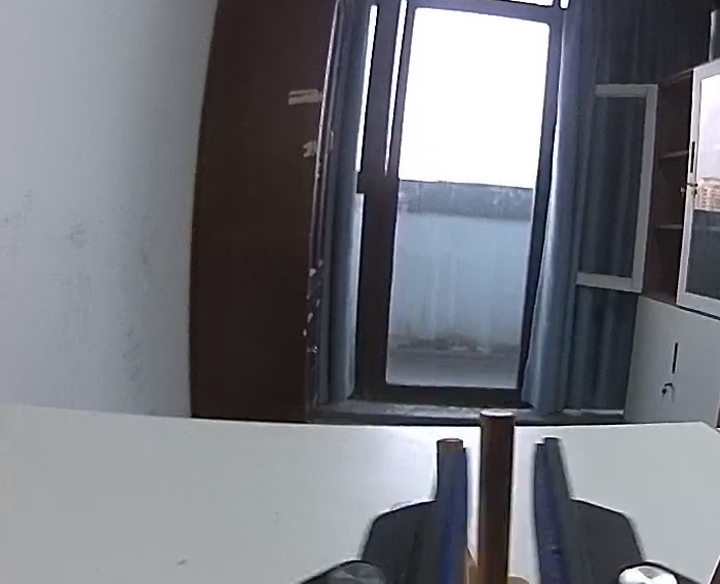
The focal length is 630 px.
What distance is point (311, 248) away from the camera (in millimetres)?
2105

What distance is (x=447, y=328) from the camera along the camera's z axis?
315.7 cm

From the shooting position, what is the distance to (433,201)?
3.068 meters

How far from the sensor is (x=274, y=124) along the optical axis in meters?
2.004

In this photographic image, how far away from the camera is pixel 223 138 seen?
2.023 metres

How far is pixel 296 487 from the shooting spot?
24.40 inches

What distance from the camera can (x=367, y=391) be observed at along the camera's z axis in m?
3.154

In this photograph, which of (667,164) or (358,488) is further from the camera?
(667,164)

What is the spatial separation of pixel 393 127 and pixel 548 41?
89.2 centimetres

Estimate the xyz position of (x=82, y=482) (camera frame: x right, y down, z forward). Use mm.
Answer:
(-294, 188, 585)

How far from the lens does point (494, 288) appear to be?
3106 millimetres

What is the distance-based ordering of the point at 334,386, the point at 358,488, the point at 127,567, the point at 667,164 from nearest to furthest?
1. the point at 127,567
2. the point at 358,488
3. the point at 667,164
4. the point at 334,386

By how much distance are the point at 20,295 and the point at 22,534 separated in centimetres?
64.7

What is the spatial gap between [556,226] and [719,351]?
3.584 feet

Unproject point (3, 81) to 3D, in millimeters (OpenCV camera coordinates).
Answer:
(-600, -335, 871)

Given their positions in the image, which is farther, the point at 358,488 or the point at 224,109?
the point at 224,109

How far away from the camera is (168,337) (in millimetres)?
1897

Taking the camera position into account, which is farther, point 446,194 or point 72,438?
point 446,194

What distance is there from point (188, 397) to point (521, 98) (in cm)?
208.9

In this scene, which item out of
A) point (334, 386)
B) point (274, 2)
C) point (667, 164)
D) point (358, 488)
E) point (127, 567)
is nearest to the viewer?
point (127, 567)

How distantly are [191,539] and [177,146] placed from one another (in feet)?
4.985

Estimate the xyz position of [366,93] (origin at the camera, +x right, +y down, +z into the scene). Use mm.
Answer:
(5, -946, 2928)

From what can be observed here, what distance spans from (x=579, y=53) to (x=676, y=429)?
2.421 metres
